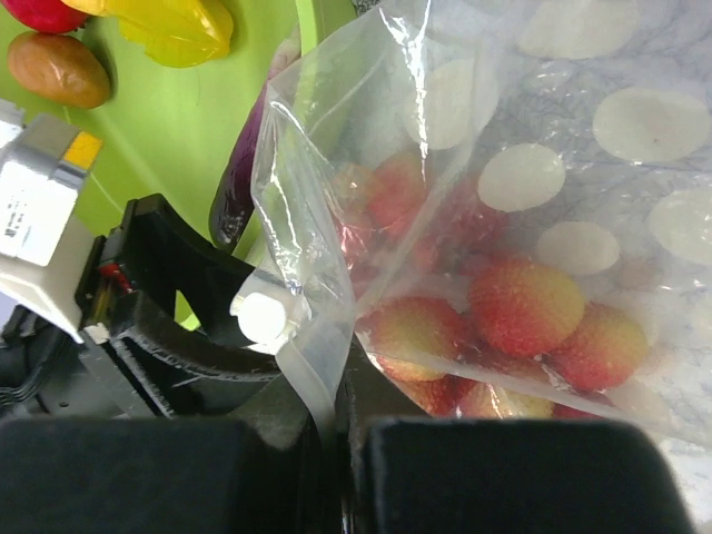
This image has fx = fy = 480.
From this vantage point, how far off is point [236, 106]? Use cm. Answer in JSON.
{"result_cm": 34.3}

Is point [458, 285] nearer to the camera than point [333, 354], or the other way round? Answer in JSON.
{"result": "point [333, 354]"}

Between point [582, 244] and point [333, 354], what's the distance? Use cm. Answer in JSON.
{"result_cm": 17.3}

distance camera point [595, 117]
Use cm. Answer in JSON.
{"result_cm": 21.9}

